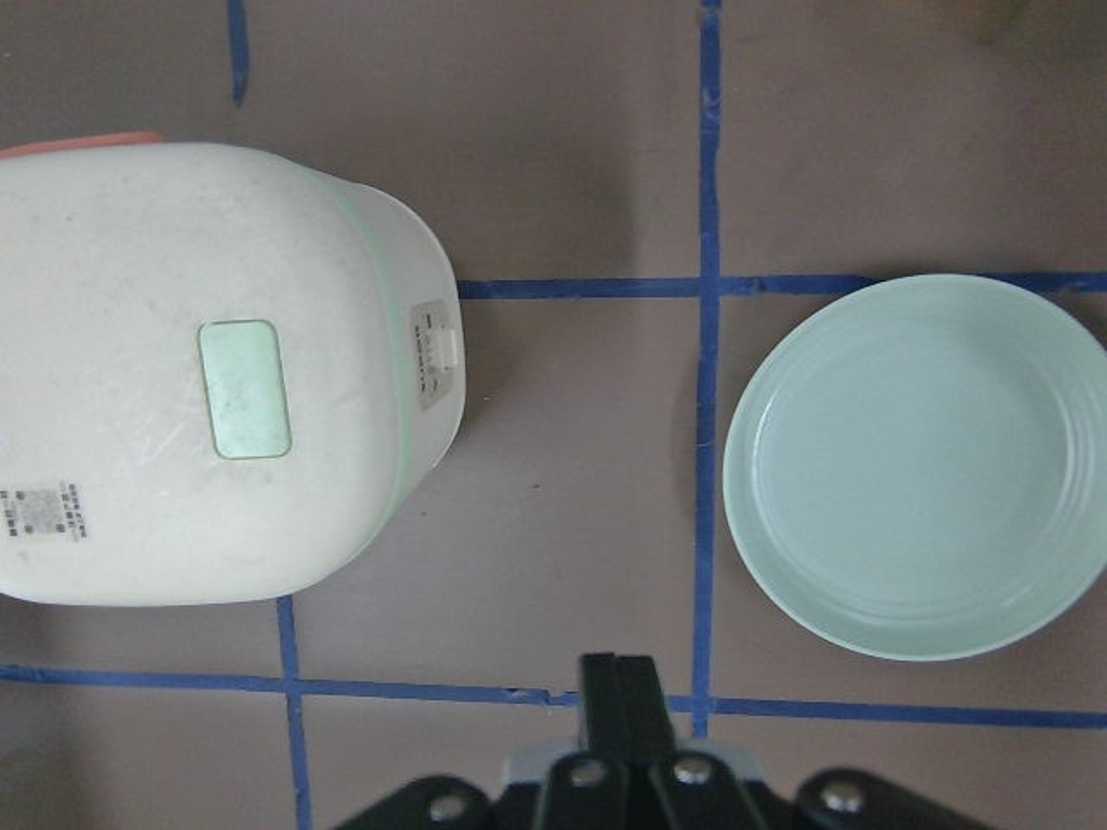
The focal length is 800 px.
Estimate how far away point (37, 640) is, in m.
0.500
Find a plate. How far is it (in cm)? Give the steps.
Pixel: (917, 483)
Endpoints: (915, 277), (915, 659)
Apparent span = 659 − 277 = 382 px
True span ≈ 20.2 cm
Distance from the camera = focal length × true span ÷ apparent span = 800 × 20.2 ÷ 382 = 42.3 cm
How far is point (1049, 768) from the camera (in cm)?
44.7
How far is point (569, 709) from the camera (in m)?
0.471
